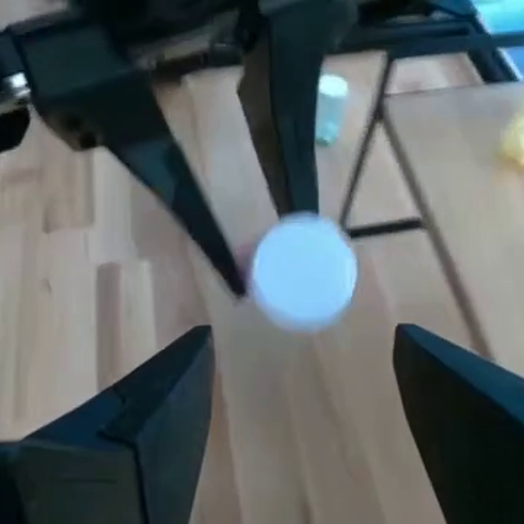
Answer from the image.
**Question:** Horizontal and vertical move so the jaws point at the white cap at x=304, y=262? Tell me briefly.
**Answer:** Approximately 0.002 m left and 0.020 m up.

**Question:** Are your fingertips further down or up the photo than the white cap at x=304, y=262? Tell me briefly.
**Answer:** The fingertips are further down in the photo.

